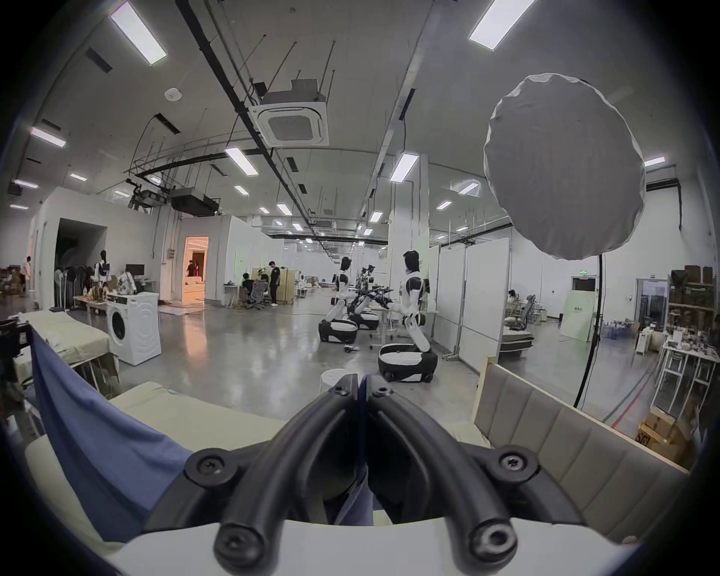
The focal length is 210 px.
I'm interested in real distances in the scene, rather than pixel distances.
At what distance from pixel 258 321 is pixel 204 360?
2738 millimetres

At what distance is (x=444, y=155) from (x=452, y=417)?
6827 millimetres

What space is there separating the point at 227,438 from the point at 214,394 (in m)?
1.41

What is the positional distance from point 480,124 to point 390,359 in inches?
224.67

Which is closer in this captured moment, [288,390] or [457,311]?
[288,390]

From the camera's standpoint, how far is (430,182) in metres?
6.91

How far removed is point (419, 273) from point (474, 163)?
590.9cm

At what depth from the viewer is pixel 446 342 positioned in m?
3.53

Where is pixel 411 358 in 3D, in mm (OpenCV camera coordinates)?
(600, 813, 2330)

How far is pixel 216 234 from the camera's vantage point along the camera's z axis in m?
6.17

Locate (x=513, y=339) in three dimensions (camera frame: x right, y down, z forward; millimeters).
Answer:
(2661, 896, 3002)

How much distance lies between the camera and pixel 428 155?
568.6 cm

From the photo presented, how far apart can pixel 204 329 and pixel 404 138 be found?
668.1 centimetres

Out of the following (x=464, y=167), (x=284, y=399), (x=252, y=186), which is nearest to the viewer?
(x=284, y=399)

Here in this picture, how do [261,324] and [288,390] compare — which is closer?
[288,390]

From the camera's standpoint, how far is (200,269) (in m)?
6.33

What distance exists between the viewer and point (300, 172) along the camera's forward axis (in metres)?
7.12

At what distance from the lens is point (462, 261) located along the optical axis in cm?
320.0

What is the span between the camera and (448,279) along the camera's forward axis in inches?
144.59

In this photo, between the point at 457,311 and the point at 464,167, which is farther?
the point at 464,167

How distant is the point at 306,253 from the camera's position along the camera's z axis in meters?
8.01

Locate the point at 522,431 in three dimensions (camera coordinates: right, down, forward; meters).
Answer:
(0.622, 0.549, 0.535)

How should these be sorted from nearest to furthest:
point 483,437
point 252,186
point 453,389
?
1. point 483,437
2. point 453,389
3. point 252,186
